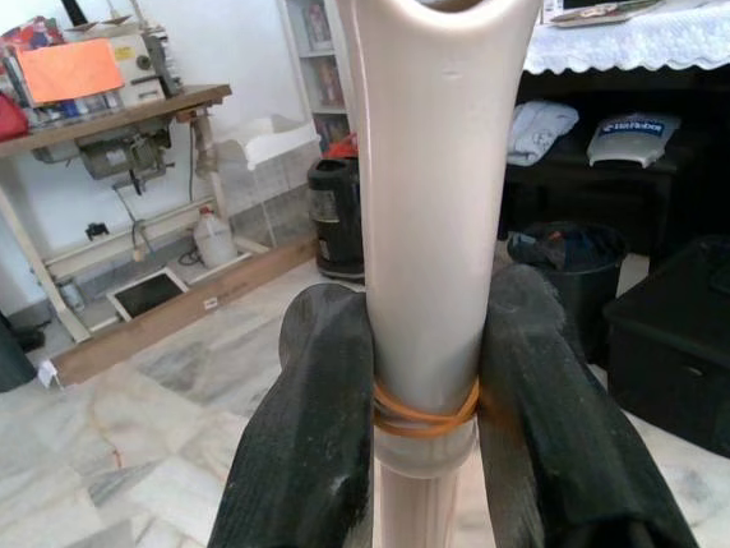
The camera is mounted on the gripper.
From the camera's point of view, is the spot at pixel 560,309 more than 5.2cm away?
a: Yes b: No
a
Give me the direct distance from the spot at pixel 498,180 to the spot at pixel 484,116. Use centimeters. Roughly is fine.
1cm
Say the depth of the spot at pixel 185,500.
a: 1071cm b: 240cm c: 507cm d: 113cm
d
